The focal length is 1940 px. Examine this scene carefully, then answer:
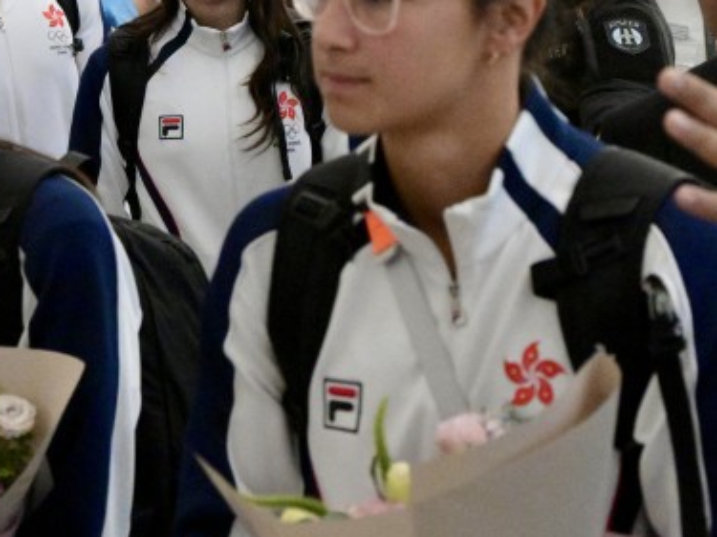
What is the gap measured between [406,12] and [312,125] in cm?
237

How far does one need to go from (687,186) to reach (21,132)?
3448 mm

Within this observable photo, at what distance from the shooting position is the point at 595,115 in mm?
3123

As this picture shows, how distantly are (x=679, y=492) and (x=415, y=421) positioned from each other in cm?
24

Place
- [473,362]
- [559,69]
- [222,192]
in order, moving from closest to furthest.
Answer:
[473,362] < [559,69] < [222,192]

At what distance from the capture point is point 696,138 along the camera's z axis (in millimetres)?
1559

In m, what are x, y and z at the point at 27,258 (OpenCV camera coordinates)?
(-0.38, -0.01, 2.22)

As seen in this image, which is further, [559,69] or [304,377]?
[559,69]

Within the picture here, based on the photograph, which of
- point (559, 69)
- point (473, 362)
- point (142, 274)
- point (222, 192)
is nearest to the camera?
point (473, 362)

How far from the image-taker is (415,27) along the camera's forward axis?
5.98 feet

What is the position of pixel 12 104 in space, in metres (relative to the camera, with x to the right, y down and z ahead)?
(-0.88, -0.42, 4.87)

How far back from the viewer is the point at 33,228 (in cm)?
223

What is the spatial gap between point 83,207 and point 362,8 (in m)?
0.56

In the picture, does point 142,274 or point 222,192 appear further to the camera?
point 222,192

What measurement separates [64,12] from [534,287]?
3443 mm

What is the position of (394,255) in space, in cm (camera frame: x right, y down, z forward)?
(3, -1, 185)

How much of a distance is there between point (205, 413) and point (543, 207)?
43 cm

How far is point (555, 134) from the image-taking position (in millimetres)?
1875

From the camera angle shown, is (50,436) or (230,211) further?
(230,211)

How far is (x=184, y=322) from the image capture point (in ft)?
8.71

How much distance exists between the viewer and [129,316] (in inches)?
90.3

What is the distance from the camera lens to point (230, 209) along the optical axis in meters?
4.16

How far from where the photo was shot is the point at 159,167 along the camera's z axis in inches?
163
